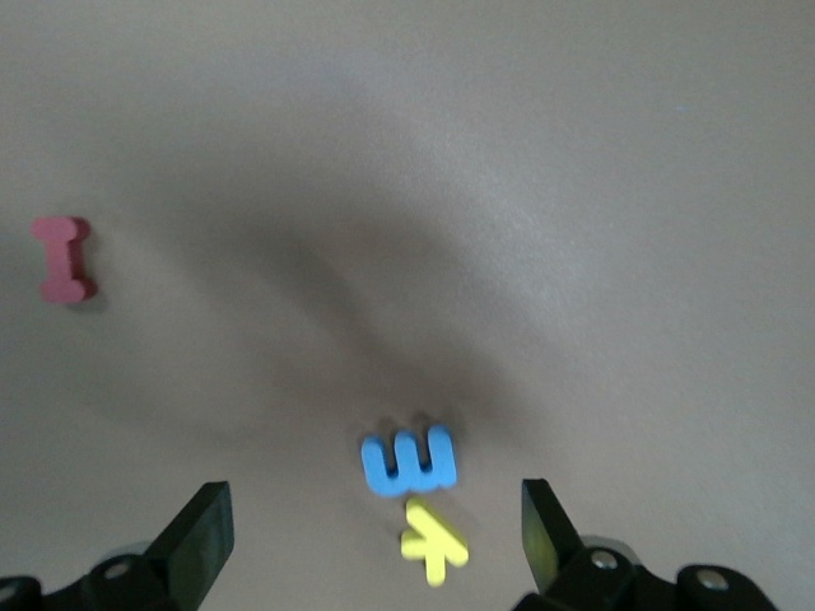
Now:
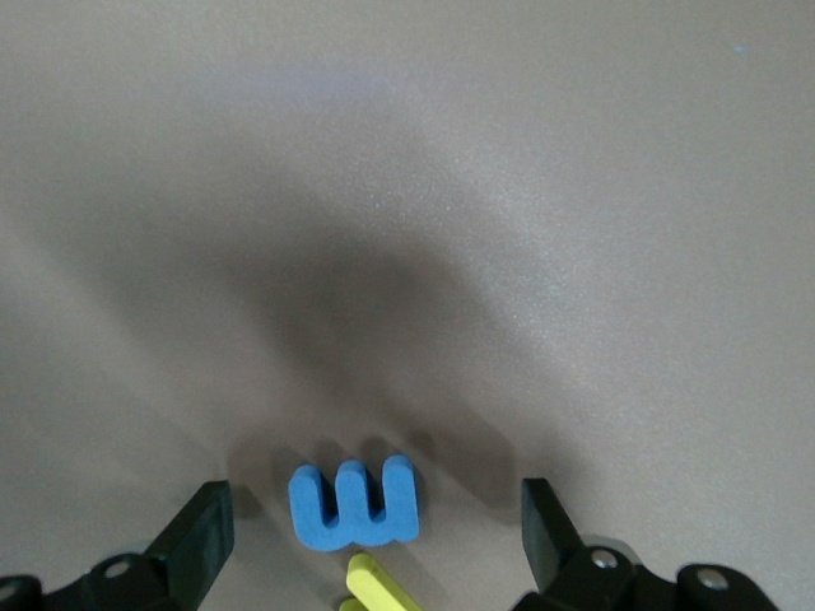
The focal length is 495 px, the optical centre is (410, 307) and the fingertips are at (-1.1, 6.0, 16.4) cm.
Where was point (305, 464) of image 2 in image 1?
[370, 436]
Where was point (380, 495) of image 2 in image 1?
[427, 454]
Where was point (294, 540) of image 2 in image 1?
[367, 490]
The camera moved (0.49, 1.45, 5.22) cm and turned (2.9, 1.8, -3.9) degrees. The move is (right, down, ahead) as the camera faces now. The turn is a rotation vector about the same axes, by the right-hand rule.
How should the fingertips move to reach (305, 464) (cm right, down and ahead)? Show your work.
Same point in image 1: (370, 436)
Lens distortion: small
Without the rotation = (370, 436) rotated by (-2.9, -1.8, 3.9) degrees = (344, 460)
Parallax in x = 344 − 305 = 39 px
Pixels from centre = 344 − 410 = -66 px
Depth = (focal length × move right − pixels from centre × move ahead) / parallax = (495 × 0.49 − (-66) × 5.22) / 39 = (242.55 − (-344.52)) / 39 = 587.07 / 39 = 15.1 cm
Right of the camera = (x − centre x) × depth / focal length = (305 − 410) × 15.1 / 495 = -3.2 cm
Down from the camera = (y − centre y) × depth / focal length = (464 − 307) × 15.1 / 495 = 4.8 cm
Offset = (right, down, depth) − fingertips = (-3.2, 4.8, 15.1) − (-1.1, 6.0, 16.4) = (-2.1, -1.2, -1.3) cm
Between the fingers? maybe
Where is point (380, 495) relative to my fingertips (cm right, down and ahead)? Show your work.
Same point in image 1: (427, 454)
Lens distortion: small
Without the rotation = (427, 454) rotated by (-2.9, -1.8, 3.9) degrees = (401, 482)
Parallax in x = 401 − 380 = 21 px
Pixels from centre = 401 − 410 = -9 px
Depth = (focal length × move right − pixels from centre × move ahead) / parallax = (495 × 0.49 − (-9) × 5.22) / 21 = (242.55 − (-46.98)) / 21 = 289.53 / 21 = 13.8 cm
Right of the camera = (x − centre x) × depth / focal length = (380 − 410) × 13.8 / 495 = -0.8 cm
Down from the camera = (y − centre y) × depth / focal length = (495 − 307) × 13.8 / 495 = 5.2 cm
Offset = (right, down, depth) − fingertips = (-0.8, 5.2, 13.8) − (-1.1, 6.0, 16.4) = (0.3, -0.8, -2.6) cm
Between the fingers? yes
